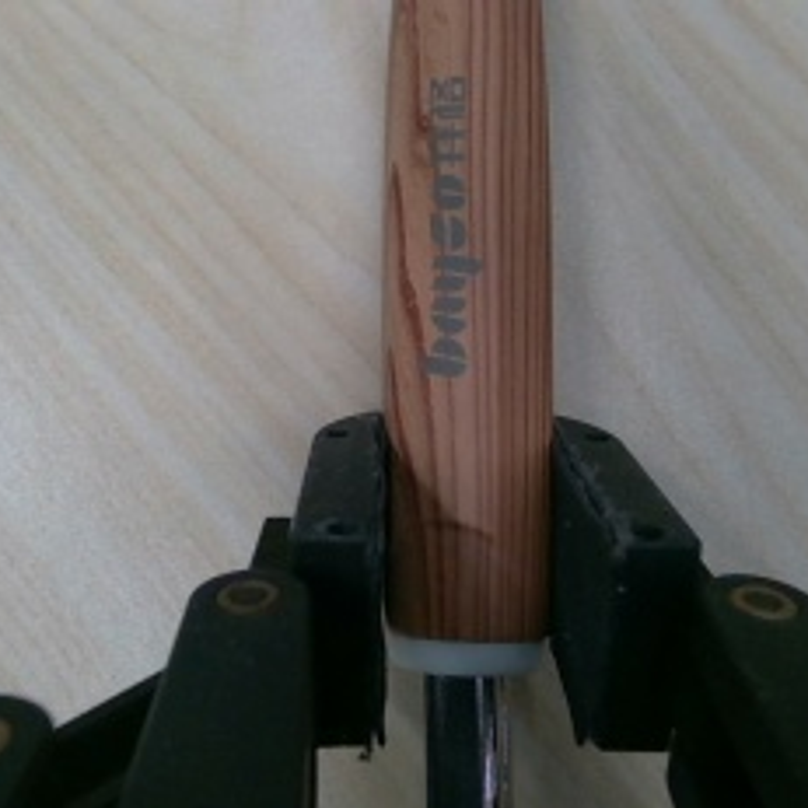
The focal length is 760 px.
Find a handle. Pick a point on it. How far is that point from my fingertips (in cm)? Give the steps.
Where the fingertips would meet: pixel (443, 464), depth: about 11.2 cm
Handle: pixel (470, 124), depth: about 8.4 cm
Ahead = object depth - fingertip depth = 8.4 - 11.2 = -2.8 cm
Right of the fingertips: about 0.1 cm
Down from the fingertips: about -3.9 cm
Distance = sqrt(ahead^2 + right^2 + down^2) = sqrt((-2.8)^2 + 0.1^2 + (-3.9)^2) = 4.8 cm
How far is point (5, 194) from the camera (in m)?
0.116
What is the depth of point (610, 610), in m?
0.069
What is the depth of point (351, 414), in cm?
11.4
